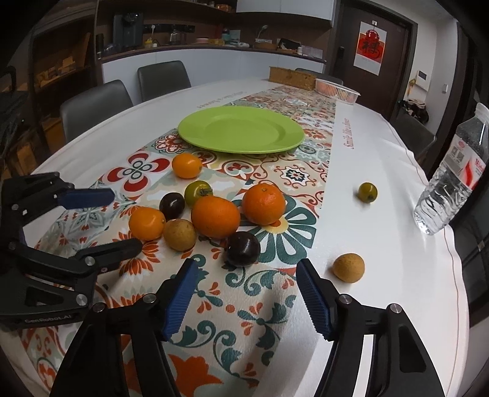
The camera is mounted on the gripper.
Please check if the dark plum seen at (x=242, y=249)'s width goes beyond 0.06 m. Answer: No.
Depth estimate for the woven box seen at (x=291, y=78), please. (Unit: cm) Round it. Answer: Close to 82 cm.
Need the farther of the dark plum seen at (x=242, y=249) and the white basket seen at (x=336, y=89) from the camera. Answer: Probably the white basket.
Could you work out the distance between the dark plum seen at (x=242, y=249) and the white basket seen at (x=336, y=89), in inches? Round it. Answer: The distance is about 38 in.
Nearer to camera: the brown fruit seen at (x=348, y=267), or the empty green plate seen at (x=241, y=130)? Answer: The closer one is the brown fruit.
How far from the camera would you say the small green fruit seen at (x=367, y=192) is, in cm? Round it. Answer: Around 21 cm.
